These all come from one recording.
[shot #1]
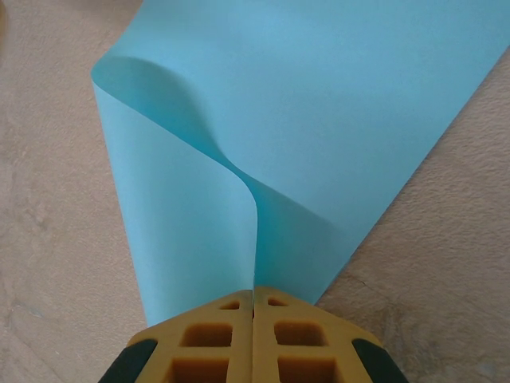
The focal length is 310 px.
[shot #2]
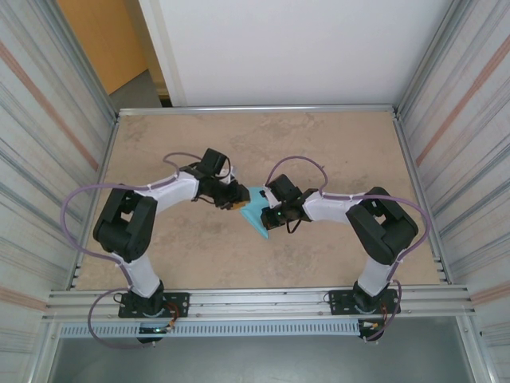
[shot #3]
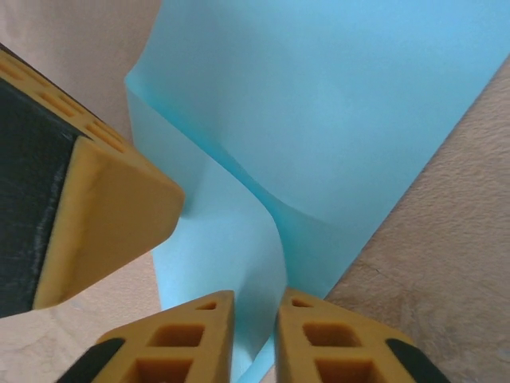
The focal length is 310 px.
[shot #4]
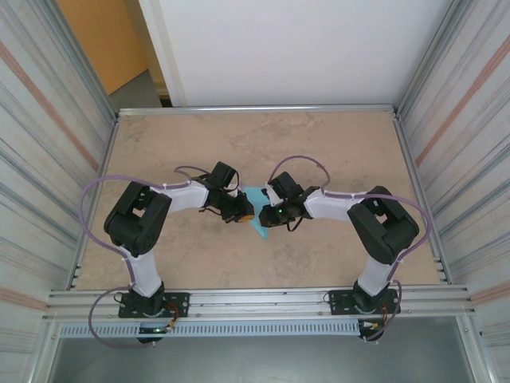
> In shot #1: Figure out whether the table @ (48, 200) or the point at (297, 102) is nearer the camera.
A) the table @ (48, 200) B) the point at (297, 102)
B
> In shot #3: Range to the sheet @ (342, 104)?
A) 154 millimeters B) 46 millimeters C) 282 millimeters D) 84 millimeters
D
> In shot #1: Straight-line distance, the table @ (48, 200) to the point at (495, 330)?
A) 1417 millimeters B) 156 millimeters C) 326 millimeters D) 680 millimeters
B
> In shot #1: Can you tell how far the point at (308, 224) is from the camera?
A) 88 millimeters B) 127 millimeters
A
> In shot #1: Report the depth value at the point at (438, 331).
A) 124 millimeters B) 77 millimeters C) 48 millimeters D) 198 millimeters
B
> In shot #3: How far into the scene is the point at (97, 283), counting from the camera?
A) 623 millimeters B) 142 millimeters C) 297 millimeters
B
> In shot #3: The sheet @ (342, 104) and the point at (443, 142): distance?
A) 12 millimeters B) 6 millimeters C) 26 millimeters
C
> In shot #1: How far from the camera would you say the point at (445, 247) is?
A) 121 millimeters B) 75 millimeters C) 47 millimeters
B
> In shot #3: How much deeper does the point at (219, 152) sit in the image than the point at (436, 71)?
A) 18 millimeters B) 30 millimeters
B
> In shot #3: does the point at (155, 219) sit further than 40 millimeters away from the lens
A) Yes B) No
A
